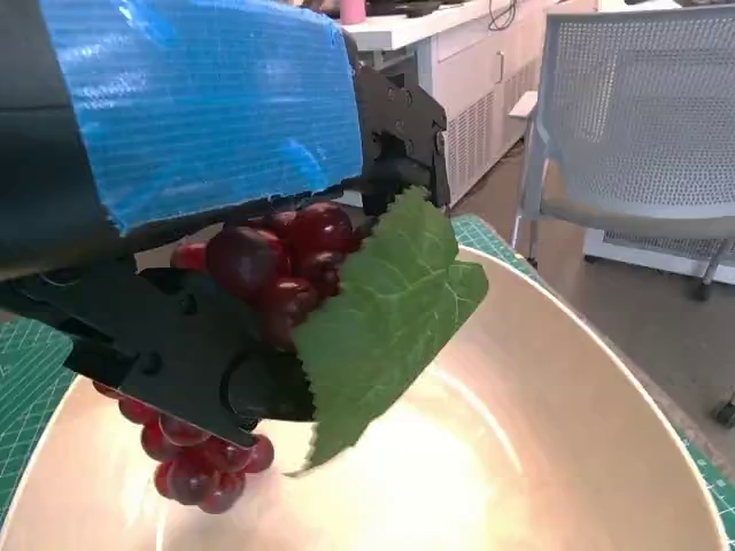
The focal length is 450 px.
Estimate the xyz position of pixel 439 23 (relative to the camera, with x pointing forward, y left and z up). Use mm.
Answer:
(1581, -259, 902)

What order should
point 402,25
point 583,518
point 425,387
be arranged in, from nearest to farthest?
1. point 583,518
2. point 425,387
3. point 402,25

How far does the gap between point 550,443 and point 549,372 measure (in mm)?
32

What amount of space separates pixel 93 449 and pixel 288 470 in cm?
8.7

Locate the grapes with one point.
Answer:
[269, 269]

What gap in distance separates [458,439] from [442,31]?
176.6 centimetres

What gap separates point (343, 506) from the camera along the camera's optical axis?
0.660ft

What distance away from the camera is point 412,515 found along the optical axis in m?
0.194

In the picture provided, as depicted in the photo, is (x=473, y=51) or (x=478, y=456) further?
(x=473, y=51)

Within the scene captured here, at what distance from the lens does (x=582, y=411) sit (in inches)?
7.71

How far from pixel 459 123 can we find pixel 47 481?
2.069 m

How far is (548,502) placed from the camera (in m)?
0.191

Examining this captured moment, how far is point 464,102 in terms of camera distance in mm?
1983

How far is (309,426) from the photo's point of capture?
0.789 feet

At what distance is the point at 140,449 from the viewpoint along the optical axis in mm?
212

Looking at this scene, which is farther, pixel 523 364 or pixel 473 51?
pixel 473 51

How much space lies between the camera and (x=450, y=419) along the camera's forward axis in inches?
9.22

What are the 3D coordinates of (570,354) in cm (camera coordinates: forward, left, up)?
(20.6, -9.4, -3.5)
